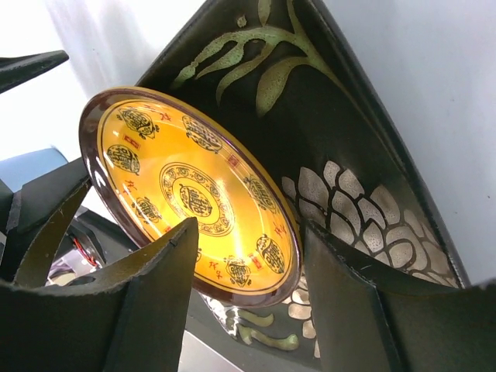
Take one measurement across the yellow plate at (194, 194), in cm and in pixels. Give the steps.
Physical size: about 14.1 cm
Edges: (88, 104), (293, 287)
Apparent size = sqrt((293 - 88)^2 + (287 - 104)^2) = 275 px
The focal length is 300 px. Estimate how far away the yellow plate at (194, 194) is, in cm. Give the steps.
Depth = focal length * physical size / apparent size = 300 * 14.1 / 275 = 15.4 cm
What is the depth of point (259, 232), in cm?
15.5
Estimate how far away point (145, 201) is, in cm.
19.2
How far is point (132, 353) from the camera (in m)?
0.071
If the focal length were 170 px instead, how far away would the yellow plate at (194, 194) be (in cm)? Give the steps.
Depth = focal length * physical size / apparent size = 170 * 14.1 / 275 = 8.7 cm
